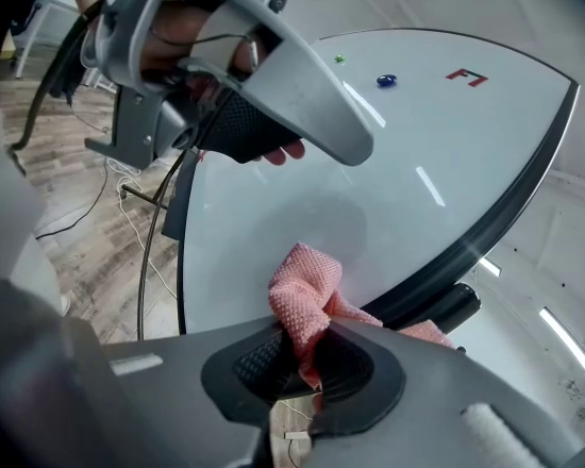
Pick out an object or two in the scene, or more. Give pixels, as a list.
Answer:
- cloth (303, 295)

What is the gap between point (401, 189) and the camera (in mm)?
114

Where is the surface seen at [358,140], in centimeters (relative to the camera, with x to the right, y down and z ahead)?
(3.6, -5.2, 7.8)

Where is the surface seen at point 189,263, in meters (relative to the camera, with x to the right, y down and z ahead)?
(-0.193, 0.054, 0.277)

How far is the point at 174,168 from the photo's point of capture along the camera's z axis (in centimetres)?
96.1

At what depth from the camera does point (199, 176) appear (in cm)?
44.2

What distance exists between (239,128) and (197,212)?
0.300m

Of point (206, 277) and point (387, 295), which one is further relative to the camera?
point (206, 277)

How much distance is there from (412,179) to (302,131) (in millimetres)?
104

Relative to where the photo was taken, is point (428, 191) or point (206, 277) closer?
point (428, 191)

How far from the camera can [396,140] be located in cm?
13.0

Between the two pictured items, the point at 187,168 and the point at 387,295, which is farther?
the point at 187,168

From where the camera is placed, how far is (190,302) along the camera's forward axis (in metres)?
0.234

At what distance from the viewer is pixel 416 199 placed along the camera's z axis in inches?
4.13

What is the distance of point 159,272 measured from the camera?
93.6 centimetres

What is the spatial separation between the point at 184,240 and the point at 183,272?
0.079m

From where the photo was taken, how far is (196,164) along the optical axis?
52.7 cm

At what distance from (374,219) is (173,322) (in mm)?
1207
